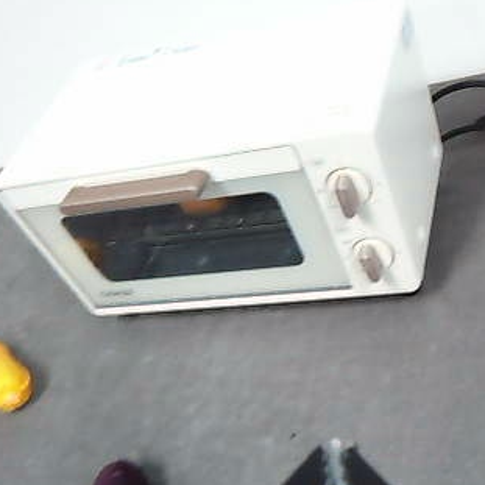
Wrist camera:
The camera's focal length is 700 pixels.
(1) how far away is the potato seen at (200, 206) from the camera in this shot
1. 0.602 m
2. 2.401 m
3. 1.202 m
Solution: 1. 0.602 m
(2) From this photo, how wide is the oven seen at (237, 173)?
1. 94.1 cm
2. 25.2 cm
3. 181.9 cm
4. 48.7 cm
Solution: 2. 25.2 cm
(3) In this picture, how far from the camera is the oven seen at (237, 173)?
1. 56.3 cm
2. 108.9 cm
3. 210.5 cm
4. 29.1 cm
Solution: 1. 56.3 cm
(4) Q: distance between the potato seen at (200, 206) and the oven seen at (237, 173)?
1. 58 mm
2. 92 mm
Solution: 1. 58 mm
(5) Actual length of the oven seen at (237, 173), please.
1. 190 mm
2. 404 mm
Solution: 2. 404 mm
